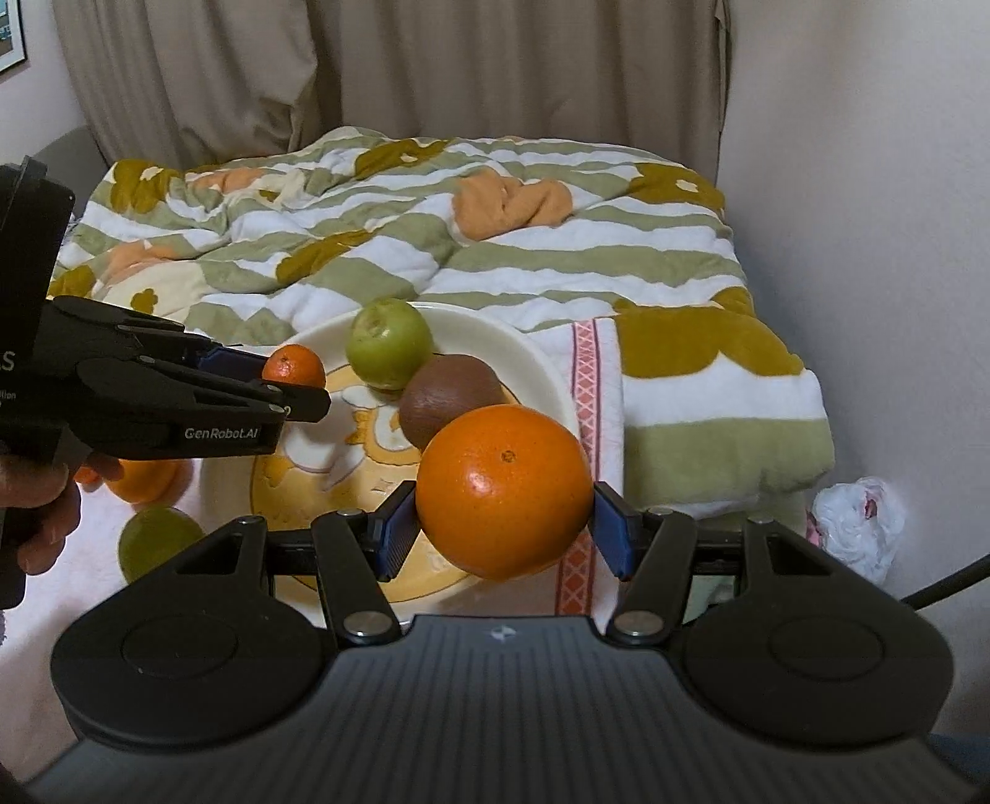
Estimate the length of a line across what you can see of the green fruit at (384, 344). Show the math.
True span ≈ 5.0 cm
Opposite edges: (358, 376), (415, 309)
Span in the image = sqrt((415 - 358)^2 + (376 - 309)^2) = 88 px
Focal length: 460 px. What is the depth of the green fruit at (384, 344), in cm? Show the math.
Depth = focal length * true span / span in the image = 460 * 5.0 / 88 = 26.1 cm
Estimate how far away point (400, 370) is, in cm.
25.1
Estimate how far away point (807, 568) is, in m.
0.067
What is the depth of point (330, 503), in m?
0.226
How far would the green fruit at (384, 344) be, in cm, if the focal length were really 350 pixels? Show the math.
Depth = focal length * true span / span in the image = 350 * 5.0 / 88 = 19.9 cm
